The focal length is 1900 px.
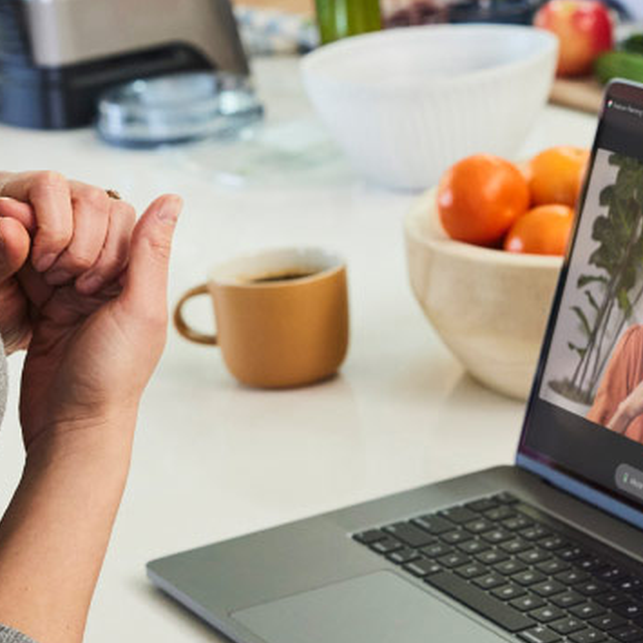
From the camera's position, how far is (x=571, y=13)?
2078mm

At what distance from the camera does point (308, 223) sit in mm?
1687

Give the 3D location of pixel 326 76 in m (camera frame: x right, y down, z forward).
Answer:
(0.00, -0.22, 1.69)

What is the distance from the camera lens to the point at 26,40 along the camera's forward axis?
2.02 m

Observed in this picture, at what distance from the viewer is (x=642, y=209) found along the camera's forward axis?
3.52ft

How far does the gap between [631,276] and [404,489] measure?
0.21 metres

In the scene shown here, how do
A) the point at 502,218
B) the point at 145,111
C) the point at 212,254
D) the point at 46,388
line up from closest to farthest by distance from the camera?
the point at 46,388 < the point at 502,218 < the point at 212,254 < the point at 145,111

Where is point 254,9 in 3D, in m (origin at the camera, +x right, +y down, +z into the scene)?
(-0.09, -0.40, 2.41)

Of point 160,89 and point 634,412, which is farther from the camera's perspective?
point 160,89

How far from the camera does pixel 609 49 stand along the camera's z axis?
2.11 meters

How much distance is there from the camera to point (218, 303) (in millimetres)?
1340

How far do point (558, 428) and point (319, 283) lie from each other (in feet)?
0.86

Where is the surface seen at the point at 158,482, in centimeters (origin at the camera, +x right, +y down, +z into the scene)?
(-10, 10, 122)

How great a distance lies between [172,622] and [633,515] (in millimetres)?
260

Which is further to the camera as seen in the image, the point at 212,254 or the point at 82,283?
the point at 212,254

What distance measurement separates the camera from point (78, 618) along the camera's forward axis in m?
0.84

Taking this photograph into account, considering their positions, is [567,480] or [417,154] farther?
[417,154]

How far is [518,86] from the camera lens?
1.67 m

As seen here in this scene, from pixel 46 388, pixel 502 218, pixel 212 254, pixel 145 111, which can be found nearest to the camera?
pixel 46 388

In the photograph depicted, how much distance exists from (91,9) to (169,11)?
9cm

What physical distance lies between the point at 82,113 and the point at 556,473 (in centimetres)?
106

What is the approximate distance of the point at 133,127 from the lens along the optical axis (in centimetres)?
196

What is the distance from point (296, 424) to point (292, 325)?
7cm
